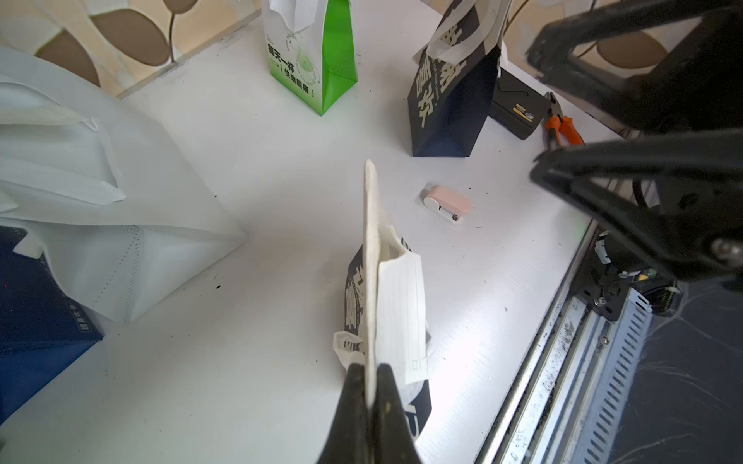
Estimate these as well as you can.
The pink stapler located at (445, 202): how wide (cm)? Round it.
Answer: My estimate is 4 cm.
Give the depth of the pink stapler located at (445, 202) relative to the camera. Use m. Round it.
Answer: Somewhere near 0.39 m.
